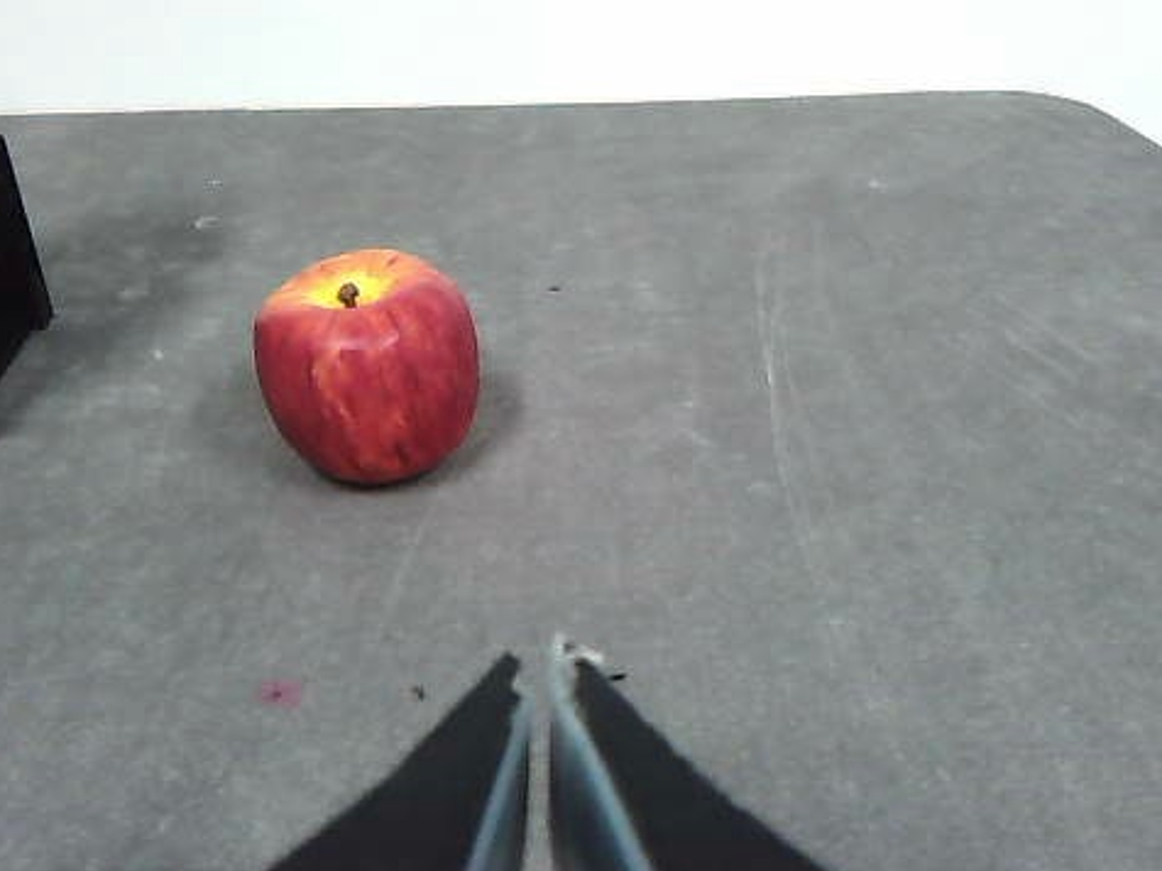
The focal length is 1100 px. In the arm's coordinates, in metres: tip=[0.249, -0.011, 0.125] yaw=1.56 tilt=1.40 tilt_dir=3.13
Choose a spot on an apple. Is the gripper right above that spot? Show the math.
Apple: pixel (368, 368)
Spot straight below the gripper: below the picture
Error right in the picture ≈ -0.055 m
Error up in the picture ≈ 0.199 m
Picture right, in the arm's axes = (cos(yaw), sin(yaw)) = (cos(1.56), sin(1.56)) = (0.011, 1.000)
Picture up, in the arm's axes = (-sin(yaw), cos(yaw)) = (-1.000, 0.011)
Move = error right · picture right + error up · picture up = -0.055 · (0.011, 1.000) + 0.199 · (-1.000, 0.011) = (-0.200, -0.053) m
New position = tip + move = (0.249, -0.011) + (-0.200, -0.053) = (0.049, -0.064) m
Length of the move = √((-0.200)² + (-0.053)²) = 0.207 m
Lined up (within 0.02 m)? 0.207 ≥ 0.02, so no
